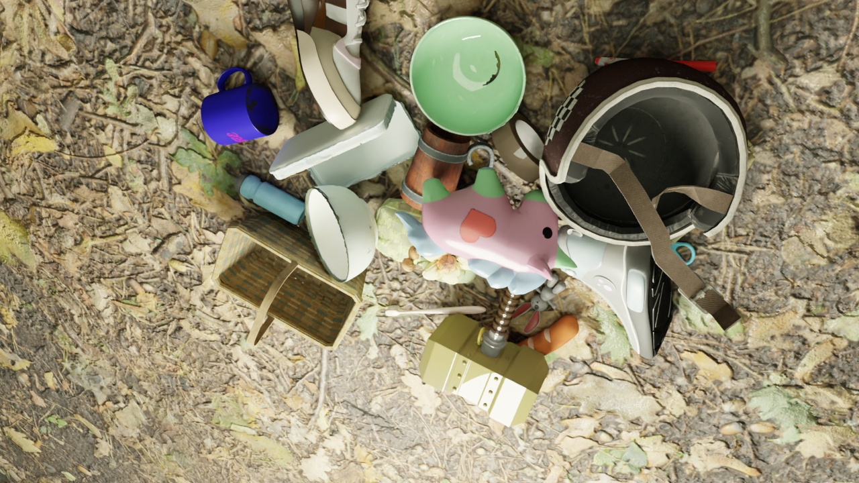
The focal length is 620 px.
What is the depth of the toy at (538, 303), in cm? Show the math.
Opposite edges: (511, 318), (558, 274)
True size across the line of sight ≈ 10.3 cm
Size in pixels = √((558 - 511)² + (318 - 274)²) = 64 px
Distance from the camera = focal length × true size / size in pixels = 620 × 10.3 / 64 = 99.8 cm
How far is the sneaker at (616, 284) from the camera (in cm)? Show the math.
Opposite edges: (561, 227), (662, 340)
True size across the line of sight ≈ 22.1 cm
Size in pixels = √((662 - 561)² + (340 - 227)²) = 152 px
Distance from the camera = focal length × true size / size in pixels = 620 × 22.1 / 152 = 90.1 cm
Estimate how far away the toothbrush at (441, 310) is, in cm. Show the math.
Opposite edges: (383, 313), (486, 309)
True size across the line of sight ≈ 17.8 cm
Size in pixels = √((486 - 383)² + (313 - 309)²) = 103 px
Distance from the camera = focal length × true size / size in pixels = 620 × 17.8 / 103 = 107.1 cm
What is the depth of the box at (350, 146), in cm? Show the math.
Opposite edges: (275, 178), (409, 116)
True size across the line of sight ≈ 21.6 cm
Size in pixels = √((409 - 275)² + (178 - 116)²) = 148 px
Distance from the camera = focal length × true size / size in pixels = 620 × 21.6 / 148 = 90.5 cm
